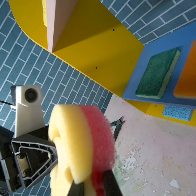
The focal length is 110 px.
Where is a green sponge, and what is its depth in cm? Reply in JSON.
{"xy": [157, 74], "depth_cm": 27.1}
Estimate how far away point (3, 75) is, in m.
0.571
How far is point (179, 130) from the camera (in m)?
0.328
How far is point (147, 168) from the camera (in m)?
0.361
